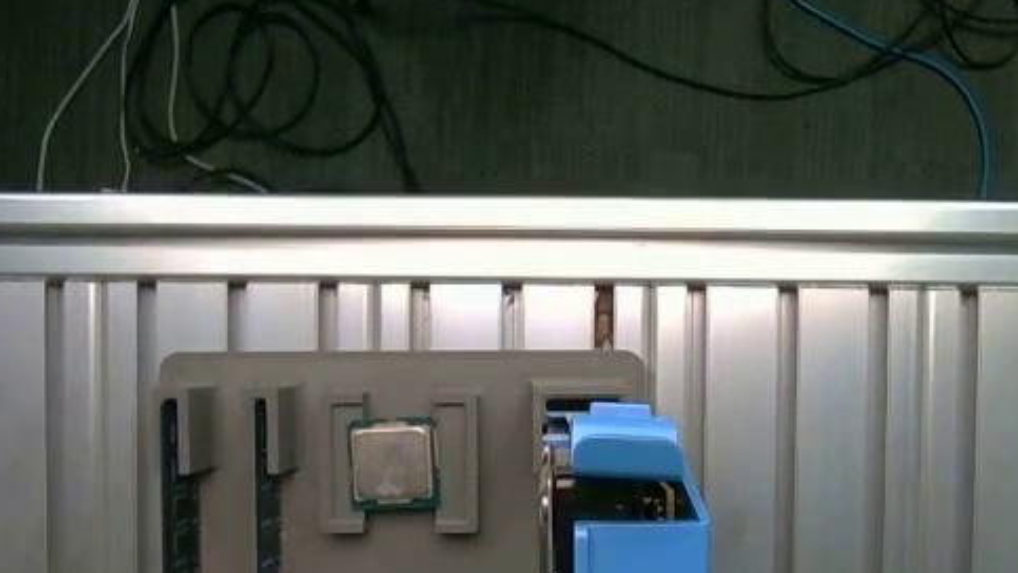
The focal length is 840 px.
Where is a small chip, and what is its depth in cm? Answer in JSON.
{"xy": [393, 456], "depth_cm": 34.3}
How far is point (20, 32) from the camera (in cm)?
120.7
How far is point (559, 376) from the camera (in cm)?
35.4
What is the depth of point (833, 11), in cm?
119.2
